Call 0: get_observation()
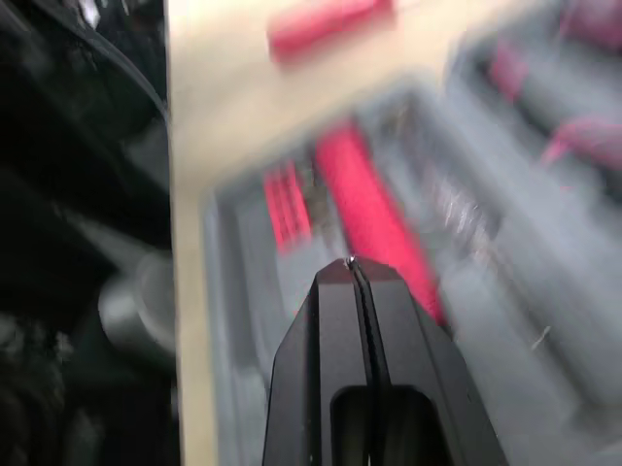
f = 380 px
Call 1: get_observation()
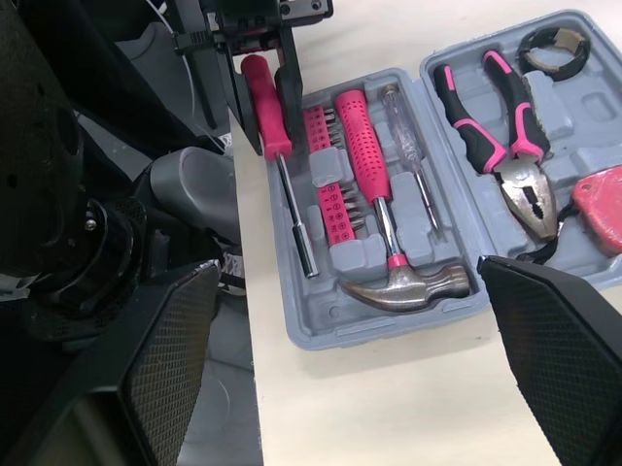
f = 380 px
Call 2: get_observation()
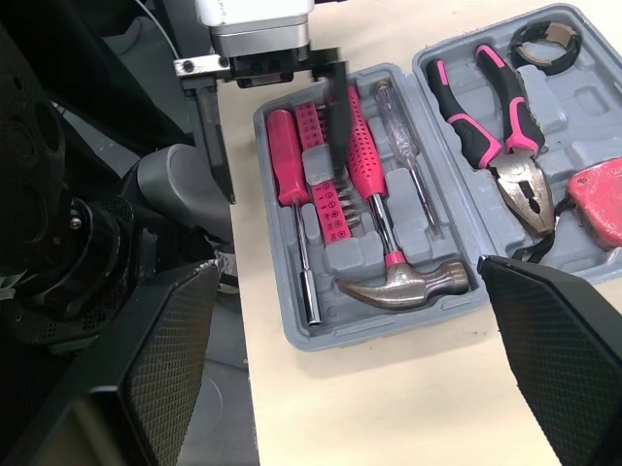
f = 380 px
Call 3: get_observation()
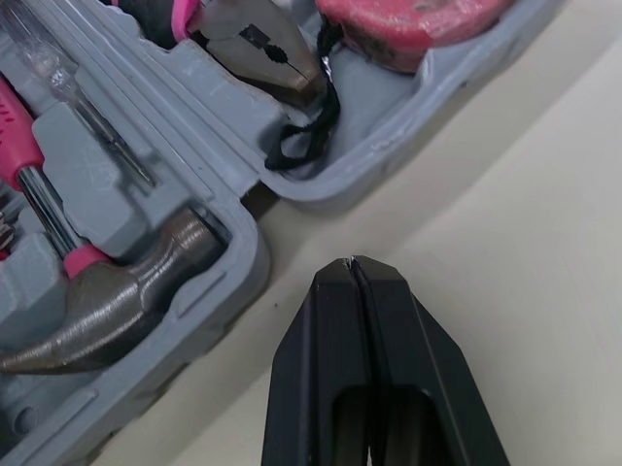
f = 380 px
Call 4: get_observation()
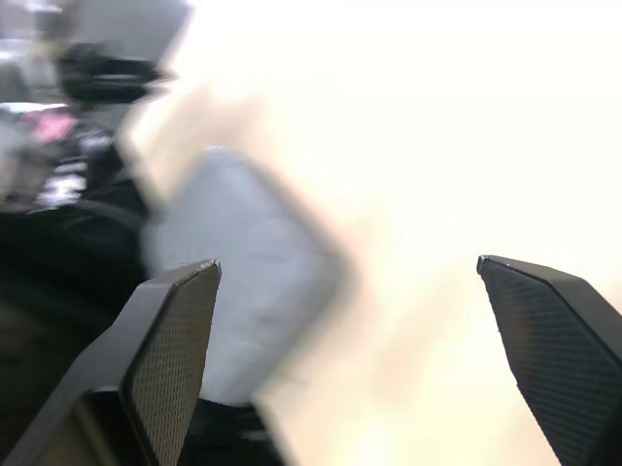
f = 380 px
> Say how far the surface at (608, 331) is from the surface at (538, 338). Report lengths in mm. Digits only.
15
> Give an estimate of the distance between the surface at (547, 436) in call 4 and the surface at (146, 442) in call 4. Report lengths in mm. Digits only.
74
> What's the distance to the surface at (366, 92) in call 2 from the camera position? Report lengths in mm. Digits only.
298
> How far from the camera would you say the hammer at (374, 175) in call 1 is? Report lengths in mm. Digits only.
259
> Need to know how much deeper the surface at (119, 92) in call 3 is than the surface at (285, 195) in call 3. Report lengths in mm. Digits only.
27
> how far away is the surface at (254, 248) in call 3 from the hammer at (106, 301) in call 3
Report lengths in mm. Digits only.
43
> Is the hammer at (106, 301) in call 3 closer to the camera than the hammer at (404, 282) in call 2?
Yes.
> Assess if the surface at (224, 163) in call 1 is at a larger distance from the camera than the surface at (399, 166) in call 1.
Yes.
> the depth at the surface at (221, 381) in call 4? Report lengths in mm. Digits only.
252
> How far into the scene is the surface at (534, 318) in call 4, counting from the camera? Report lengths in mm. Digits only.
78
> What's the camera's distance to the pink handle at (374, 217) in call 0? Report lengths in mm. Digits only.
150
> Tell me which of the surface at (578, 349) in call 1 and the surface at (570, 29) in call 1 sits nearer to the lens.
surface at (578, 349) in call 1
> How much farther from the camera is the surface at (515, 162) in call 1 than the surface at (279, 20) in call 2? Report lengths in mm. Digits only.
68
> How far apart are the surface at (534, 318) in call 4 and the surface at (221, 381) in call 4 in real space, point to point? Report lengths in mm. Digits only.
218
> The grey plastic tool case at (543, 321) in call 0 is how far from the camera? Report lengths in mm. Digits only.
108
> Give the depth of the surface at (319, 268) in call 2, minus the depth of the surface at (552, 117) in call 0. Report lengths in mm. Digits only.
102
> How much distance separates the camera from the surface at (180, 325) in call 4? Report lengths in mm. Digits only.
73
